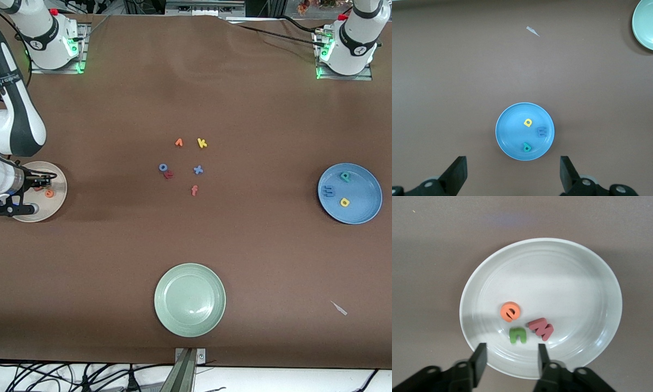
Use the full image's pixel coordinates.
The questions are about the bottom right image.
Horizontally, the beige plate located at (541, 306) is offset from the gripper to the right.
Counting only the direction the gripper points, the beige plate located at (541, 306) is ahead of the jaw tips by 51 mm.
